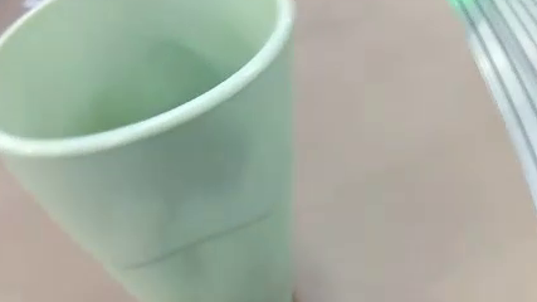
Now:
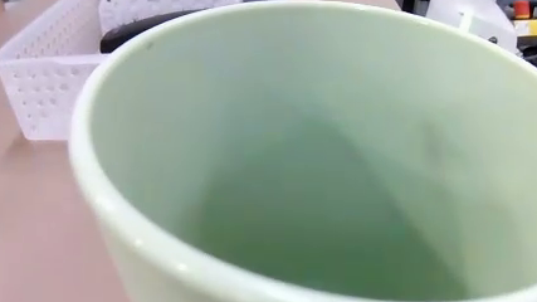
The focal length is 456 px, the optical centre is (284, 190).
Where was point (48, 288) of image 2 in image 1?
hidden
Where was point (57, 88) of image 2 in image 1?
hidden
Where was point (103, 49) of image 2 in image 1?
out of view
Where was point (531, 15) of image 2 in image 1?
out of view
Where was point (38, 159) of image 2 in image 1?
hidden
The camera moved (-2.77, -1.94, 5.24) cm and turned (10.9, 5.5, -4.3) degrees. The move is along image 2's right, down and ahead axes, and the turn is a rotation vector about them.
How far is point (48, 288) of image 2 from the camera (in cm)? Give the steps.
Same point in image 1: hidden, so can't triangulate
Depth ~ 22.3 cm
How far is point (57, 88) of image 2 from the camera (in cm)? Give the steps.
Same point in image 1: hidden, so can't triangulate
Depth ~ 28.4 cm
